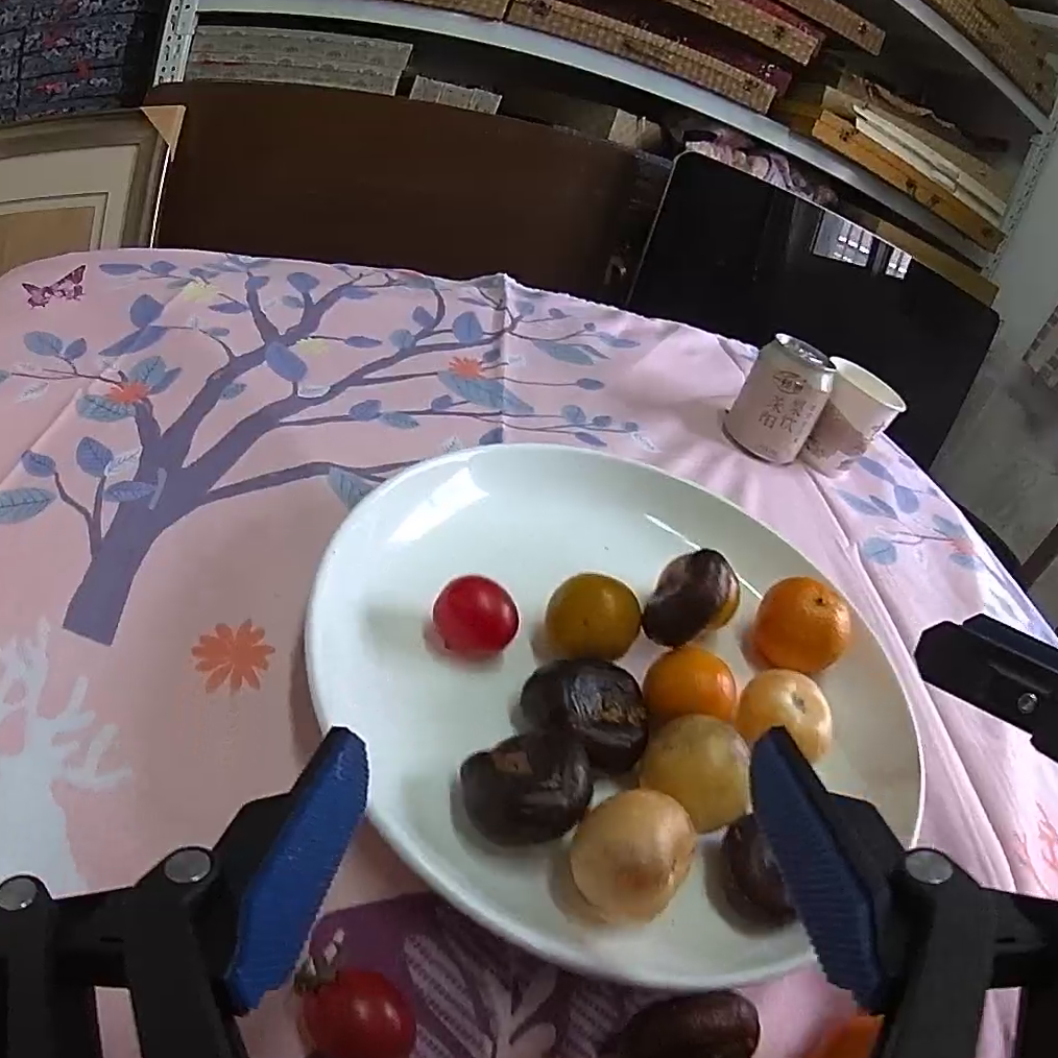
Q: How far is the red tomato at (x=476, y=617) located from the white plate at (x=401, y=557) (centimetres)? Leave out the unit.
A: 4.4
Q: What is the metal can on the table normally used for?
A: Holding a drink
Q: The red tomato at (x=476, y=617) width (centimetres)? Leave out the unit.
A: 3.1
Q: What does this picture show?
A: A gripper with blue pads is held over a table where a white plate holds a mix of small round fruits and dark brown items.
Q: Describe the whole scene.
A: A table is covered with a pink cloth printed with a tree, leaves and flowers, and food is set out on it, both on a plate and beside it. A can and a cup stand together farther back on the table. Behind the table are a dark brown panel, a glossy black panel and metal shelves stacked with boxes.
